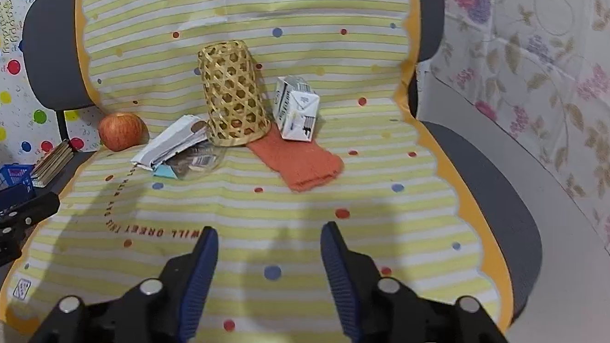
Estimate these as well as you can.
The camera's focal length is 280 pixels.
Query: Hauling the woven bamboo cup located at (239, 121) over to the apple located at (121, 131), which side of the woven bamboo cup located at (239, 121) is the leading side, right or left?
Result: left
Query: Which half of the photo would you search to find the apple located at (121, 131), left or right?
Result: left
